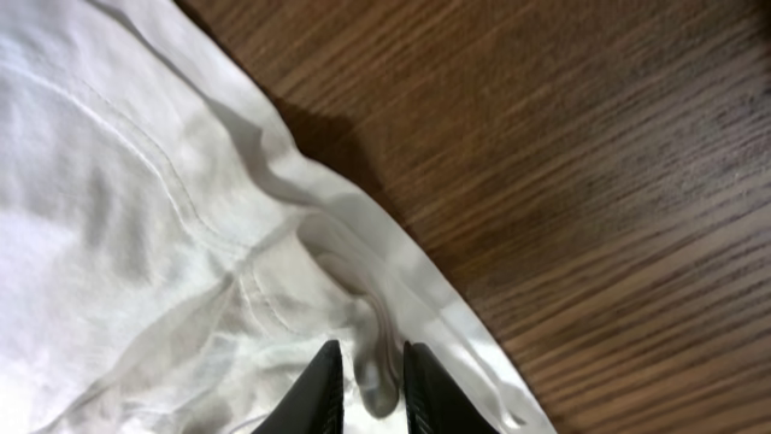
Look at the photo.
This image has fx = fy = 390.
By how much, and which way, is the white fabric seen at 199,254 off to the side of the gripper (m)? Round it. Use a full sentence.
Compared with the fingertips, the white fabric seen at 199,254 sits off to the side by 0.05 meters to the left.
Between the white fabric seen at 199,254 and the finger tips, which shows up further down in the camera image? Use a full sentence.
The finger tips are further down in the camera image.
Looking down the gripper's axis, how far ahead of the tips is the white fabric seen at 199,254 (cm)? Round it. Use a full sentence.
The white fabric seen at 199,254 lies ahead of the gripper tips, along the gripper axis, by 2 centimeters.
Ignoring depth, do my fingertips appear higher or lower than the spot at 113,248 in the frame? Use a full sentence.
In the frame, the fingertips appear lower than the spot at 113,248.
